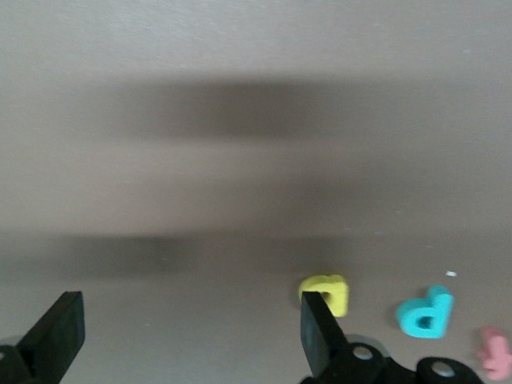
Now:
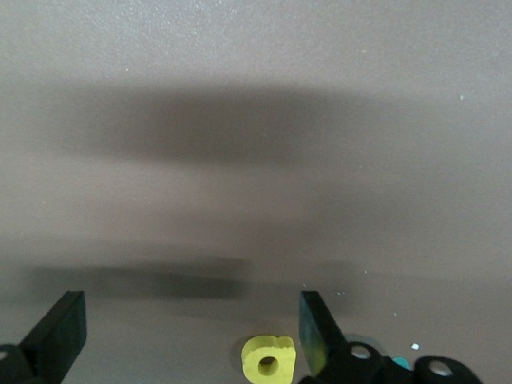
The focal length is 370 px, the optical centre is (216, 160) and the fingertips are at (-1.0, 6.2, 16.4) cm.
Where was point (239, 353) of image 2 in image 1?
[296, 292]
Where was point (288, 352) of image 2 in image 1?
[339, 286]
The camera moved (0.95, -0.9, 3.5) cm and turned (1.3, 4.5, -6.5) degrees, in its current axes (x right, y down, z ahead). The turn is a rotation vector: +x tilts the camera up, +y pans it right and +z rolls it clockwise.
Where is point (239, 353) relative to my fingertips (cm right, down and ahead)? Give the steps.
In image 1: (296, 292)
Lens distortion: small
With the camera's turn undone = (296, 292) rotated by (-1.3, -4.5, 6.5) degrees = (251, 306)
Shift in y = 306 - 353 = -47 px
Pixels from centre = 306 - 160 = 146 px
Depth = (focal length × move down - pixels from centre × move ahead) / shift = (370 × (-0.9) - 146 × 3.5) / (-47) = (-333 - 511) / (-47) = -844 / (-47) = 18.0 cm
Right of the camera = (x - centre x) × depth / focal length = (239 - 216) × 18.0 / 370 = 1.1 cm
Down from the camera = (y - centre y) × depth / focal length = (353 - 160) × 18.0 / 370 = 9.4 cm
Offset = (right, down, depth) - fingertips = (1.1, 9.4, 18.0) - (-1.0, 6.2, 16.4) = (2.1, 3.2, 1.6) cm
Would closing now pinch that exact spot? no
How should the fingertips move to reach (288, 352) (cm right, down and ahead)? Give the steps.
In image 1: (339, 286)
Lens distortion: small
With the camera's turn undone = (339, 286) rotated by (-1.3, -4.5, 6.5) degrees = (293, 304)
Shift in y = 304 - 352 = -48 px
Pixels from centre = 304 - 160 = 144 px
Depth = (focal length × move down - pixels from centre × move ahead) / shift = (370 × (-0.9) - 144 × 3.5) / (-48) = (-333 - 504) / (-48) = -837 / (-48) = 17.4 cm
Right of the camera = (x - centre x) × depth / focal length = (288 - 216) × 17.4 / 370 = 3.4 cm
Down from the camera = (y - centre y) × depth / focal length = (352 - 160) × 17.4 / 370 = 9.0 cm
Offset = (right, down, depth) - fingertips = (3.4, 9.0, 17.4) - (-1.0, 6.2, 16.4) = (4.4, 2.8, 1.0) cm
Would closing now pinch that exact spot? no
